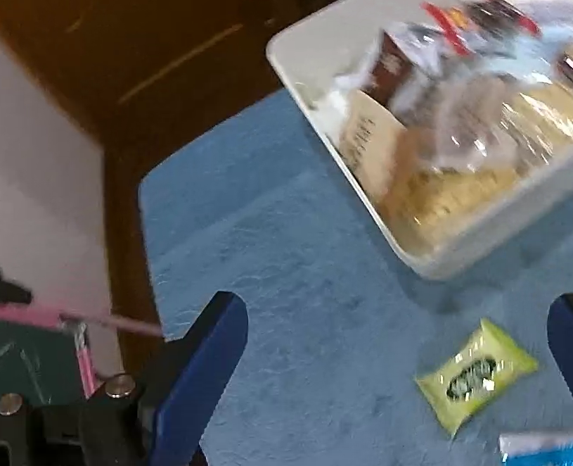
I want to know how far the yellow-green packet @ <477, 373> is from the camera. I'd say 9.5 in.
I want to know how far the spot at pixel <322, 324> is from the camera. I'd say 12.4 in.
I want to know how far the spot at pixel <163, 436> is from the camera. I'd say 2.9 in.
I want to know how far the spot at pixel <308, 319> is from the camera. I'd say 12.6 in.
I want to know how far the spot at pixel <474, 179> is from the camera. I'd say 10.9 in.
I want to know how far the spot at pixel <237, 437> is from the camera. I'd say 11.9 in.
